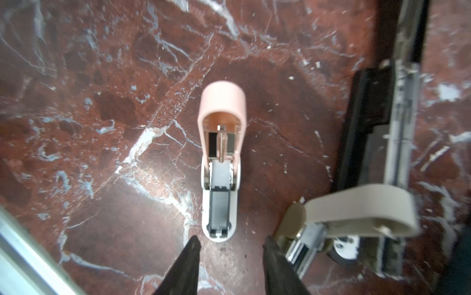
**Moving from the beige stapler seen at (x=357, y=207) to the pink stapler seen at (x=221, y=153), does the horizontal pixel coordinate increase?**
No

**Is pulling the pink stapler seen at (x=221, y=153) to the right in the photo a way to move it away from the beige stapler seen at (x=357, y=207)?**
No

